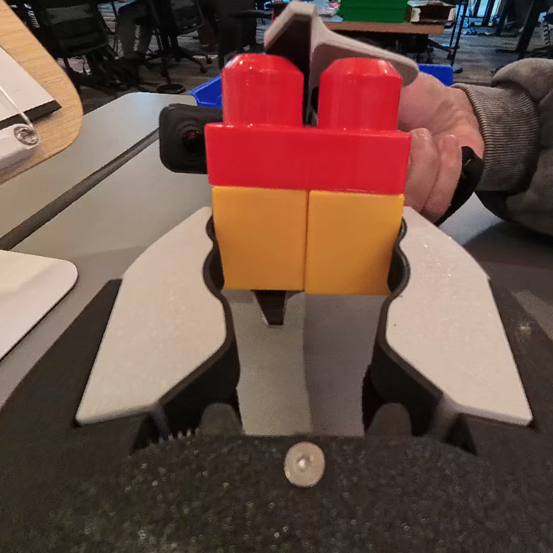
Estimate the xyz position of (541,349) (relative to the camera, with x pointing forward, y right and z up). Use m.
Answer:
(0.067, 0.056, -0.015)

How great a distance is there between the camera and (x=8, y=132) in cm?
19.7

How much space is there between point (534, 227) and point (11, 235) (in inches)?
19.35

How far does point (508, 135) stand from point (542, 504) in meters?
0.238

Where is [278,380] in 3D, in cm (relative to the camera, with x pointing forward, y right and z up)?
(23.1, 0.4, -6.6)

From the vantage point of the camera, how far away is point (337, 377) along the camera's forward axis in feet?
0.748

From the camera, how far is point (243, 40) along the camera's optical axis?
1860 mm

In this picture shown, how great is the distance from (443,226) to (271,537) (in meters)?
0.339

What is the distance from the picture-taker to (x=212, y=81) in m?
0.374

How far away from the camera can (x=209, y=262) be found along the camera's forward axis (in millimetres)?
98

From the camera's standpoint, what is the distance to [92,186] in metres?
0.420

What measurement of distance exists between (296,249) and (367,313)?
6.43 inches

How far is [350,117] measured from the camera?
95 millimetres

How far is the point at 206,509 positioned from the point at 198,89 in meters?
0.394

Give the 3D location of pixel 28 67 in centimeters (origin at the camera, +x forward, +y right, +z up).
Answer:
(23.1, -16.9, 14.6)

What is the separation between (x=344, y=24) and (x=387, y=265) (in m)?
1.637

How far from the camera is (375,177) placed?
100 mm

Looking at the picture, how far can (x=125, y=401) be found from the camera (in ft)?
0.222
